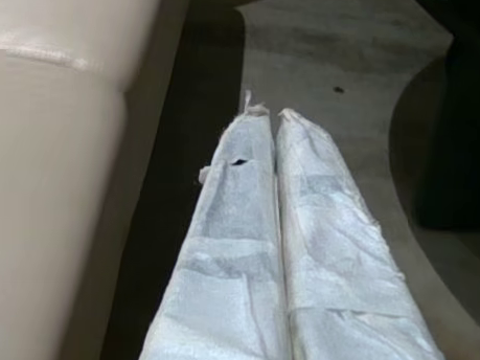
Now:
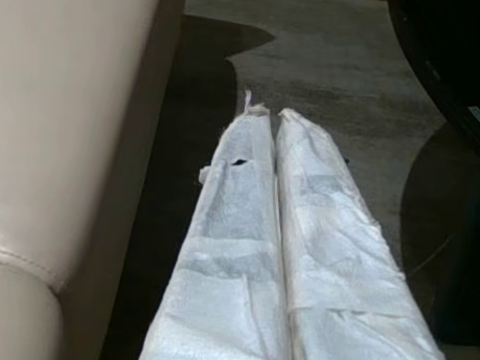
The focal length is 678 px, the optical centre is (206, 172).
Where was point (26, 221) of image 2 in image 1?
[99, 43]
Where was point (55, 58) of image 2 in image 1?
out of view
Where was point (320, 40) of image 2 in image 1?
out of view
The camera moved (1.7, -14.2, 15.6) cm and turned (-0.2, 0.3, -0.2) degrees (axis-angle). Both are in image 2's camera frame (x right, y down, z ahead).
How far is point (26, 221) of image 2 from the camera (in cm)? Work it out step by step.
In image 1: (99, 43)
Lens distortion: small
Corrected for the turn = (99, 43) rotated by (0.2, -0.3, 0.2) degrees = (96, 40)
Parallax in y = 40 - 221 = -181 px
Pixels from centre = 40 - 172 = -132 px
Depth = (focal length * move down - pixels from centre * move ahead) / parallax = (678 * (-14.2) - (-132) * 15.6) / (-181) = (-9627.6 - (-2059.2)) / (-181) = -7568.4 / (-181) = 41.8 cm
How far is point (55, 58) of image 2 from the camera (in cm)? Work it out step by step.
In image 1: out of view, so can't triangulate
Depth by eye ≈ 53.5 cm
